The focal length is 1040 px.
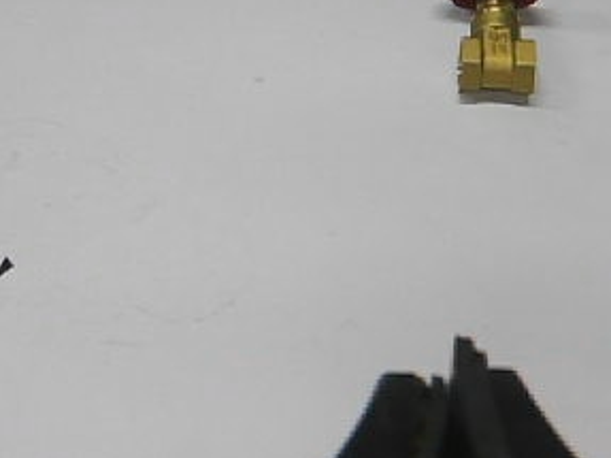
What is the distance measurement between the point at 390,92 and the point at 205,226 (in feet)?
0.358

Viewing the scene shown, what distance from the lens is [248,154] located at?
0.442 m

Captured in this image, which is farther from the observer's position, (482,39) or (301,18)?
(301,18)

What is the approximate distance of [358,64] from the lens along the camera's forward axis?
18.82 inches

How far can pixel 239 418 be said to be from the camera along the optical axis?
360 millimetres

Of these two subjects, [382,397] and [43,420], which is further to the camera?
[43,420]

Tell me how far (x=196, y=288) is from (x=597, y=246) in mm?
156

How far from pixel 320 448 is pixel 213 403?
0.040 meters

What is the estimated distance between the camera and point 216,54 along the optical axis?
485 mm

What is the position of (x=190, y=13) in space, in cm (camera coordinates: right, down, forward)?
(-5.4, -10.2, 50.4)

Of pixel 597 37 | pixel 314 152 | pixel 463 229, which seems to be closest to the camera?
pixel 463 229

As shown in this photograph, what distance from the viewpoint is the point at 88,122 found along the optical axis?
0.456 meters

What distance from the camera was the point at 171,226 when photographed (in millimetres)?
417

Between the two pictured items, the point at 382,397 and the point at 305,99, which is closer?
the point at 382,397

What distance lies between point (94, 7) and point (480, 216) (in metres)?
0.215

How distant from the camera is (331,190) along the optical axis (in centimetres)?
42.7

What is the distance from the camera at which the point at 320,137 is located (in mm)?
448

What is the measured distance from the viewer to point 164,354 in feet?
1.241

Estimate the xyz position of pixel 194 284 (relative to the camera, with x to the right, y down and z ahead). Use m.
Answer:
(-0.041, 0.020, 0.398)

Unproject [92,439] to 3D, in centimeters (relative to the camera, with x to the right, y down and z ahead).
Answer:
(-6.8, 6.9, 35.7)

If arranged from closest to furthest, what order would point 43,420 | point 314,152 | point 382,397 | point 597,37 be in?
point 382,397 < point 43,420 < point 314,152 < point 597,37

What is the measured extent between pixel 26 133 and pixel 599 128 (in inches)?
9.57

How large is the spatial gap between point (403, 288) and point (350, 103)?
105 mm
